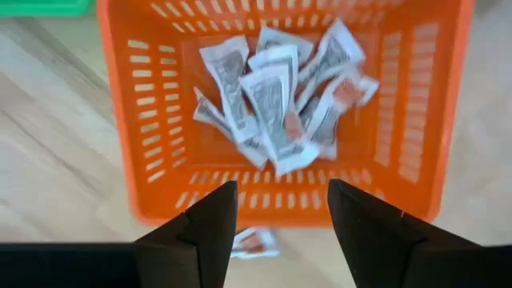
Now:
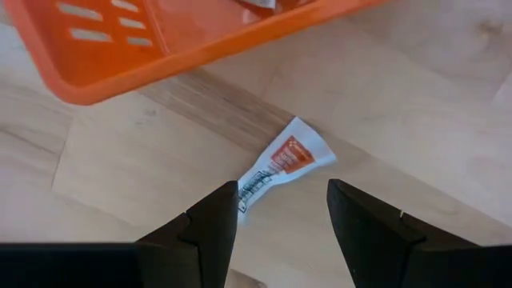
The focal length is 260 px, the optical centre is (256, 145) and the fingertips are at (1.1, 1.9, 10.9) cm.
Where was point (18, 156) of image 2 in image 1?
[77, 187]
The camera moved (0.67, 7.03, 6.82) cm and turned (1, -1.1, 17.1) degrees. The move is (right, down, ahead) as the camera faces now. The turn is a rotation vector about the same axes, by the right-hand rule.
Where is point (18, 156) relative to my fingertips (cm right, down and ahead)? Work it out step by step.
Match in image 1: (77, 187)
Lens distortion: small
Without the rotation = (77, 187) rotated by (-1, 1.1, -17.1) degrees = (104, 241)
Shift in x = 104 − 18 = 86 px
Pixels from centre = 104 − 256 = -152 px
Depth = (focal length × move right − pixels from centre × move ahead) ÷ shift = (260 × 0.67 − (-152) × 6.82) ÷ 86 = (174.2 − (-1036.64)) ÷ 86 = 1210.84 ÷ 86 = 14.1 cm
Right of the camera ≈ -13.2 cm
Down from the camera ≈ 0.6 cm
Offset = (right, down, depth) − fingertips = (-13.2, 0.6, 14.1) − (1.1, 1.9, 10.9) = (-14.3, -1.3, 3.2) cm
Between the fingers? no
